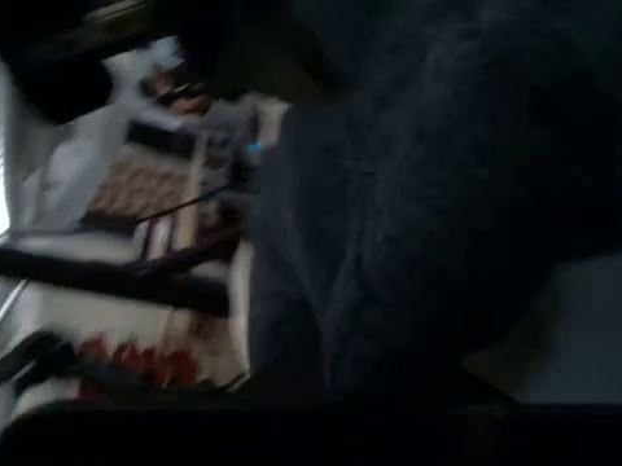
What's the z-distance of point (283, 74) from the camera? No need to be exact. 16 cm.
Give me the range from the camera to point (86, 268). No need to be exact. 48 cm.
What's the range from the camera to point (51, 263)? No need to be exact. 46 cm.
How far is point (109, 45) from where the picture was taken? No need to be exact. 16 cm.
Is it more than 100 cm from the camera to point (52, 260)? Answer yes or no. No.
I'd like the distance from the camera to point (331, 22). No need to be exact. 17 cm.
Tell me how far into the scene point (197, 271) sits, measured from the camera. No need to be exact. 51 cm.
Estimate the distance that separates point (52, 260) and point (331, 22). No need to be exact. 44 cm.
